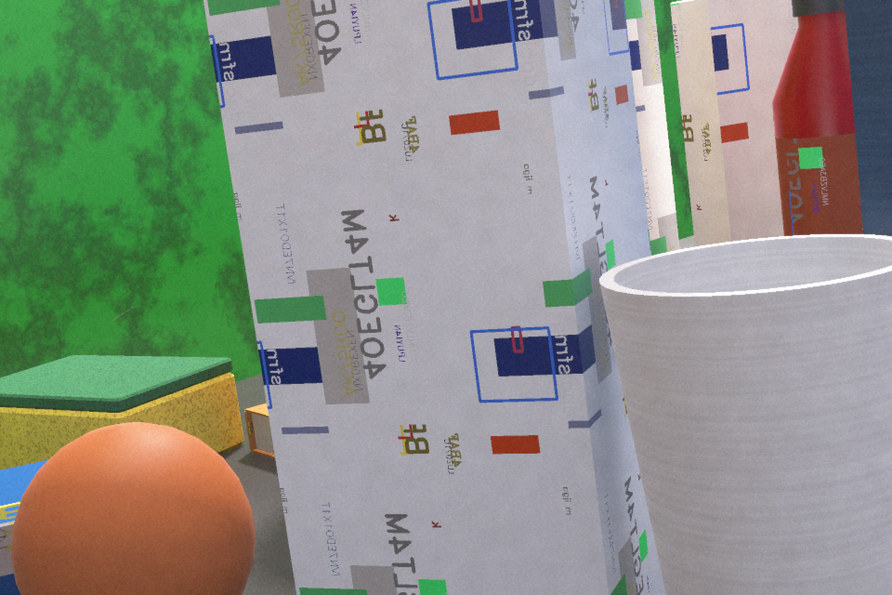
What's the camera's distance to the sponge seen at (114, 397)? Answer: 22.1 inches.
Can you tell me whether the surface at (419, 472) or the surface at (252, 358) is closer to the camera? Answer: The surface at (419, 472).
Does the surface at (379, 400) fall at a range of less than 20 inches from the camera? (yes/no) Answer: Yes.
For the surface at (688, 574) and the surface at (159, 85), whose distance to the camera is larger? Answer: The surface at (159, 85).
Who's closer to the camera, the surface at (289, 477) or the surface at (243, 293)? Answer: The surface at (289, 477).
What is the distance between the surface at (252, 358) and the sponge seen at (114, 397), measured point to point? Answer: 23.1 inches.
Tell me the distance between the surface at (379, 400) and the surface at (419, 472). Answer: 0.7 inches.
